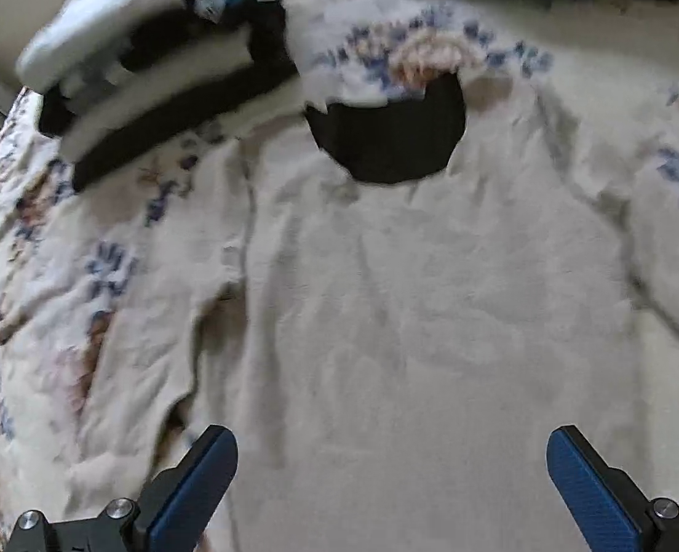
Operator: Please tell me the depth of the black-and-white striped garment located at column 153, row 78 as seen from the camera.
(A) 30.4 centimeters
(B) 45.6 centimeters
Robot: A
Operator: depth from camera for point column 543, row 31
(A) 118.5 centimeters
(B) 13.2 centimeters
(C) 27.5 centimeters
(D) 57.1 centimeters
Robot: C
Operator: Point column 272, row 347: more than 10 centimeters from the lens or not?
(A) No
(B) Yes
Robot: B
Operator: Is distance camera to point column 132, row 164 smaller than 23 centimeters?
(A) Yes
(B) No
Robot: B
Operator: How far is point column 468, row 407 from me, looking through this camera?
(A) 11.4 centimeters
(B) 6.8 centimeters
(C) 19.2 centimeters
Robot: C
